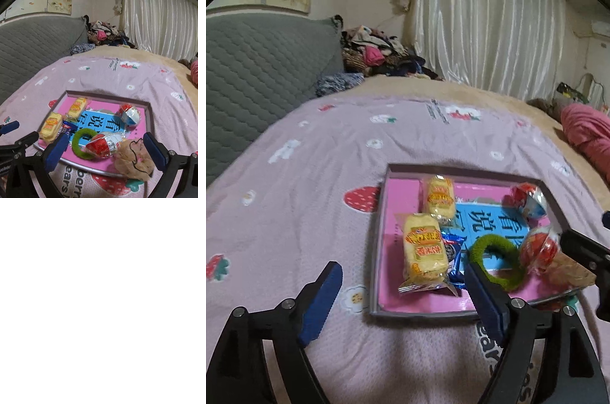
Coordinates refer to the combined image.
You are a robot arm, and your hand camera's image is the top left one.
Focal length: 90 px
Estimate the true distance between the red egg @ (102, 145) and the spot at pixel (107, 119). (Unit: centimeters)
12 cm
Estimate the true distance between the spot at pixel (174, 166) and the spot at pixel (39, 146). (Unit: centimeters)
28 cm
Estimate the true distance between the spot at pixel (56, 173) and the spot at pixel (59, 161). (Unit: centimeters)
3 cm
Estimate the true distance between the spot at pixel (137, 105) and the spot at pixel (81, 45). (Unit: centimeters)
114 cm
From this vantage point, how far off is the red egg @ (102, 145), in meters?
0.15 m
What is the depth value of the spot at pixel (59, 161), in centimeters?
18 cm
